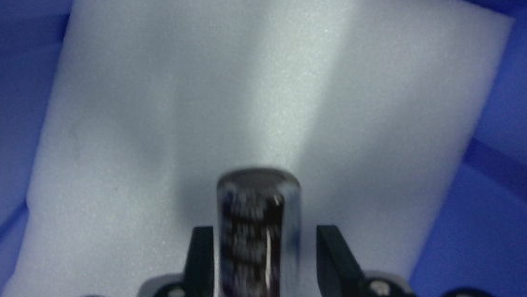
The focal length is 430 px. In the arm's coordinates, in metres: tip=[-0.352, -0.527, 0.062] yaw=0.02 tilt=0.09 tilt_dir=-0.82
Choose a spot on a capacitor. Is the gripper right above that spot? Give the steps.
Capacitor: pixel (258, 198)
Spot straight below the gripper: (265, 251)
Error right in the picture ≈ -0.003 m
Error up in the picture ≈ 0.022 m
Picture right, in the arm's axes = (cos(yaw), sin(yaw)) = (cos(0.02), sin(0.02)) = (1.000, 0.020)
Picture up, in the arm's axes = (-sin(yaw), cos(yaw)) = (-0.020, 1.000)
Move = error right × picture right + error up × picture up = -0.003 × (1.000, 0.020) + 0.022 × (-0.020, 1.000) = (-0.003, 0.022) m
New position = tip + move = (-0.352, -0.527) + (-0.003, 0.022) = (-0.355, -0.505) m
Distance to move = √((-0.003)² + 0.022²) = 0.022 m
Lined up (within 0.02 m)? 0.022 ≥ 0.02, so no
